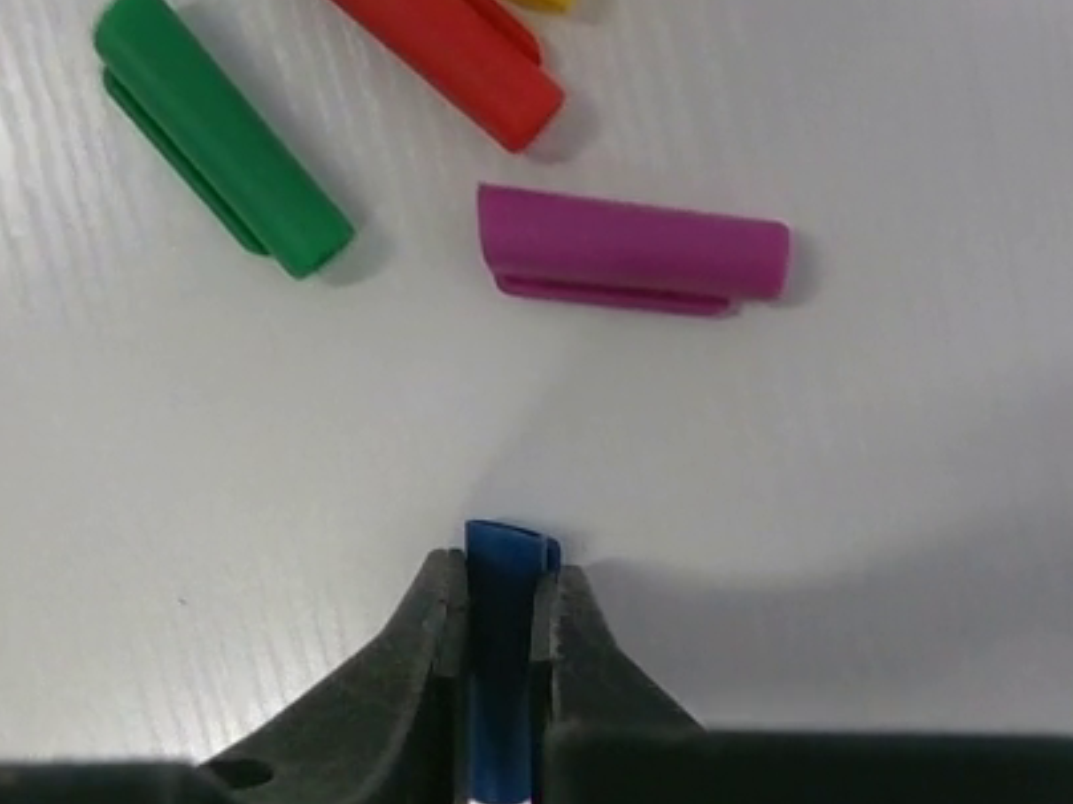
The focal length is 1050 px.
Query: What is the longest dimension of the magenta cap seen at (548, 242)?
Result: about 0.040 m
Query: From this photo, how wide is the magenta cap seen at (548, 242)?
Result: about 0.014 m
